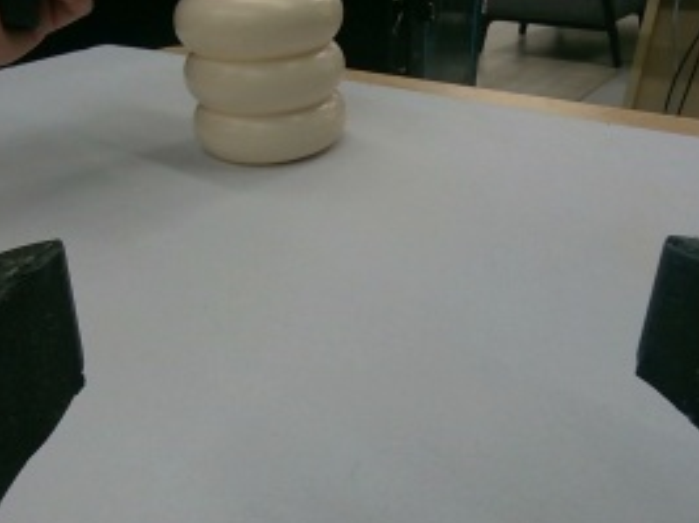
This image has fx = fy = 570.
Question: The point at 365,356 vs the cup at pixel 270,74, which is nearer the lens?
Answer: The point at 365,356.

Question: Estimate how far the point at 566,14 lies from the cup at pixel 270,74 in the physical scene. (Unit: centimetres) Roughly is fine. Say it as you would aloud.
Answer: Three hundred seventeen centimetres.

Question: How far from the camera would you say the point at 6,126 is in centimetres? Roughly is fine. Say it as you would aloud.
Answer: Forty-five centimetres.

Question: how far is it the point at 6,126 to the point at 346,464
(Unit: centimetres) Roughly is fine. Say it as you would aloud.
Answer: Forty-four centimetres.

Question: The point at 124,419 or the point at 425,299, farther from camera?
Answer: The point at 425,299.

